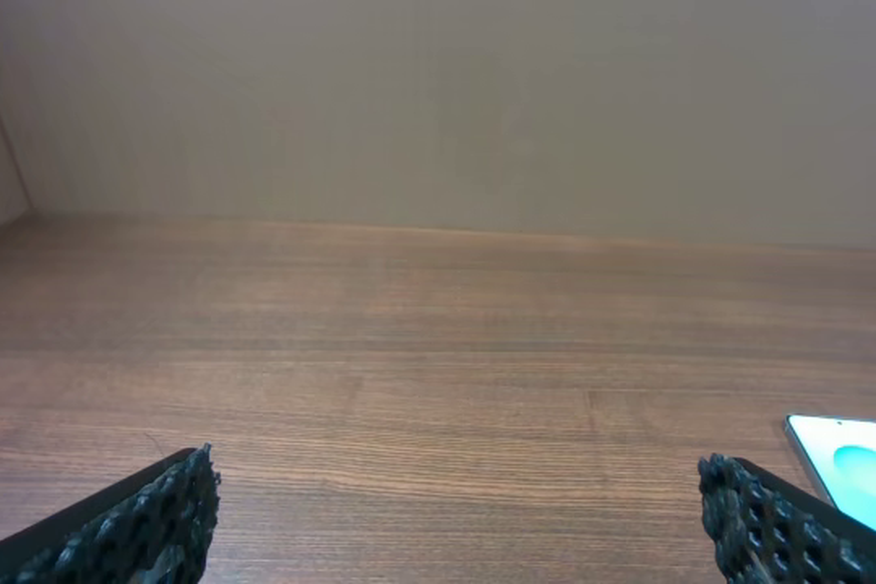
Q1. How far must the end effector travel sideways and vertically to aim directly at the phone? Give it in centimeters. Return JSON. Use signs: + is right and down.
A1. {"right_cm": 24.1, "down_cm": 16.5}

Q2. remaining TCP advance to the phone? Give it in centimeters. Return JSON.
A2. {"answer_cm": 16.1}

